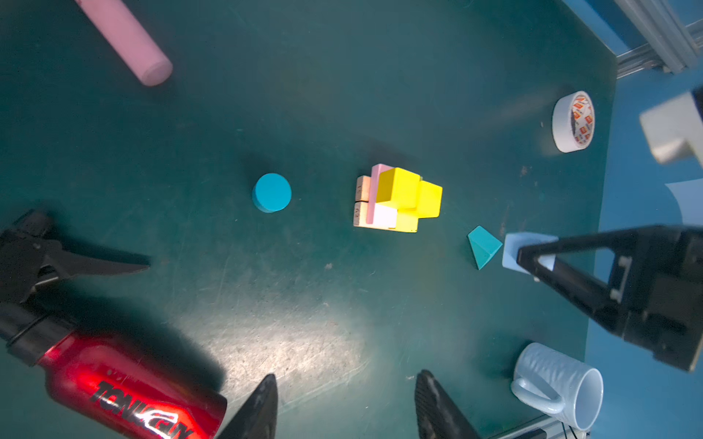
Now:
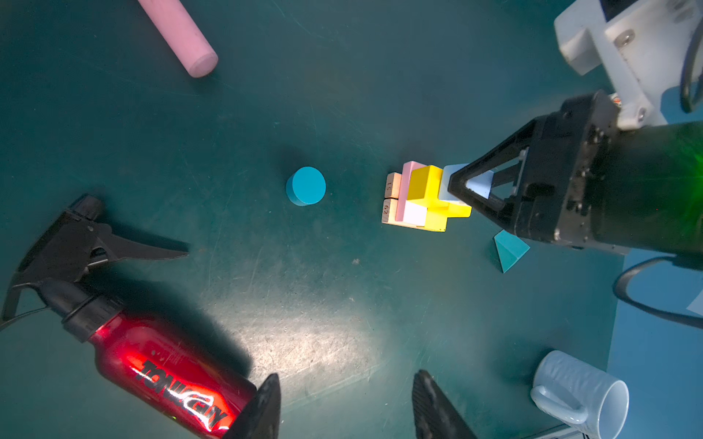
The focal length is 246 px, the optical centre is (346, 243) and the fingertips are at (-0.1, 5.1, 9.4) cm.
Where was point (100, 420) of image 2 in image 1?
out of view
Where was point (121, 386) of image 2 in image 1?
[74, 408]
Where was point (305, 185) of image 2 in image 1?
[269, 192]
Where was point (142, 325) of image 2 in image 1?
[98, 344]
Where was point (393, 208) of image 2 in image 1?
[363, 211]
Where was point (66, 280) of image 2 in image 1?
[10, 301]
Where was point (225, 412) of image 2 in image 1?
[191, 429]
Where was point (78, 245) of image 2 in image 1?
[24, 264]
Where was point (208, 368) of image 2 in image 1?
[172, 384]
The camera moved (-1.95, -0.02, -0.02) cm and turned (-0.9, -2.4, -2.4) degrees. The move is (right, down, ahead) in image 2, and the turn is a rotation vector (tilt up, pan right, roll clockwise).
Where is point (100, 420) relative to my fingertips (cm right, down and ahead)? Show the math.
In image 1: out of view, so can't triangulate
Depth by eye ≈ 19.3 cm
Right of the camera ≈ -19.4 cm
Down from the camera ≈ 12.9 cm
Offset = (right, down, depth) - fingertips = (-19.4, 12.9, 19.3) - (-0.1, 5.1, 9.4) = (-19.3, 7.8, 9.9) cm
Between the fingers? no
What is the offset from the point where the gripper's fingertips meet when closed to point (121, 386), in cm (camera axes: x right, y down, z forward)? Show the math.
In image 1: (74, 408)
Lens distortion: small
Corrected for the turn = (74, 408) rotated by (0.9, 2.4, 2.4) degrees = (92, 385)
Disparity in x = 92 - 121 = -29 px
Pixels from centre = 92 - 346 = -254 px
Depth = (focal length × move right - pixels from centre × move ahead) / disparity = (246 × (-1.95) - (-254) × (-0.02)) / (-29) = (-479.7 - 5.08) / (-29) = -484.78 / (-29) = 16.7 cm
Right of the camera ≈ -15.3 cm
Down from the camera ≈ 8.9 cm
Offset = (right, down, depth) - fingertips = (-15.3, 8.9, 16.7) - (-0.1, 5.1, 9.4) = (-15.2, 3.8, 7.3) cm
Between the fingers? no
